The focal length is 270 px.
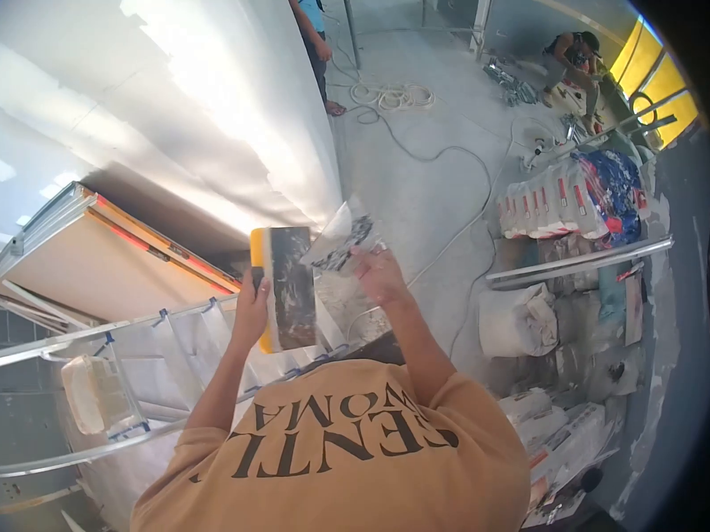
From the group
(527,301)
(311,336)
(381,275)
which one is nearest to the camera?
(381,275)

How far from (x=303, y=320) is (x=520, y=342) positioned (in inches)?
46.41

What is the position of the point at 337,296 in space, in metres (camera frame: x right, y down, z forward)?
(-0.105, 0.180, 1.597)

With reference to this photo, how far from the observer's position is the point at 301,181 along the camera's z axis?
97.0 cm

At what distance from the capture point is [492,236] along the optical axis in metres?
1.51

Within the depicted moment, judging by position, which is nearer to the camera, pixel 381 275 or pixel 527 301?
pixel 381 275

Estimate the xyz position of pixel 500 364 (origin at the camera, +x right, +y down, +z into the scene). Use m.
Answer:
(0.860, 0.548, 1.339)

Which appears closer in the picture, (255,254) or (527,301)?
(255,254)

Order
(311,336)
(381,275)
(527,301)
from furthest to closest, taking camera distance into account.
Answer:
(527,301) > (311,336) > (381,275)

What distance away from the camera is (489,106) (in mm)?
1635

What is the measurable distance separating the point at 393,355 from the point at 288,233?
42.2 centimetres

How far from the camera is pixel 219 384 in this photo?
0.40 m

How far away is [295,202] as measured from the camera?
1.11m

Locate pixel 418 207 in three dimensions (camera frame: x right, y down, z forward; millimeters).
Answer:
(397, -361, 1638)

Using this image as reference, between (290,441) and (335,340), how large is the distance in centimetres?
104.1

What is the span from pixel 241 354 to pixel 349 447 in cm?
25.9

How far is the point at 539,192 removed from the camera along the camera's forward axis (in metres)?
1.00

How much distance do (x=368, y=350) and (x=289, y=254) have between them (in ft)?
1.20

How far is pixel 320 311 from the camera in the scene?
1293 millimetres

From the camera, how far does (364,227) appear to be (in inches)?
19.48

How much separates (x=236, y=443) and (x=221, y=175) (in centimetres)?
76.2

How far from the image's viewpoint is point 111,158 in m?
0.48
